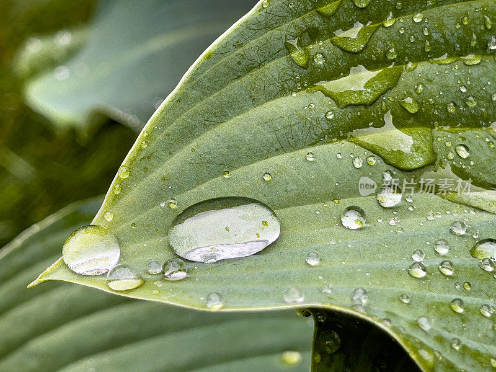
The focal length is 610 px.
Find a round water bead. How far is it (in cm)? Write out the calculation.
Pixel: (223, 229)
Endpoints: (168, 238), (278, 222)
Apparent size = sqrt((278 - 168)**2 + (238 - 222)**2) = 111 px
True size ~ 1.4 cm
Depth = focal length * true size / apparent size = 610 * 1.4 / 111 = 7.7 cm
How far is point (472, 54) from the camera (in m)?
0.09
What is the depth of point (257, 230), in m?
0.08
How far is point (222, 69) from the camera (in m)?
0.08
